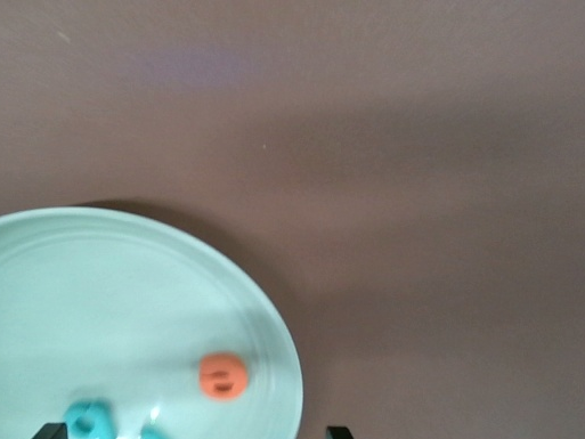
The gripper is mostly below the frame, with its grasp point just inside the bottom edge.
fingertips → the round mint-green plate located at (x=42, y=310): 104 millimeters
